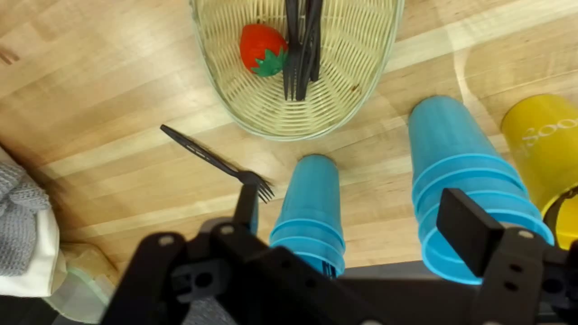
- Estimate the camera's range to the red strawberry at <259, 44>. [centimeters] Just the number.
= 28.0
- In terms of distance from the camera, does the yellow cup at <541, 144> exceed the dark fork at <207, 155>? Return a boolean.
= false
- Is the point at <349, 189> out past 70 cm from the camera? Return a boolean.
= false
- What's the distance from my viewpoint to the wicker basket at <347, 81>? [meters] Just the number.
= 0.306
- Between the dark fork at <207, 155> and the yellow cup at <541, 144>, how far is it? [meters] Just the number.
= 0.346
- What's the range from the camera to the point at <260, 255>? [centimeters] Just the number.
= 9.3
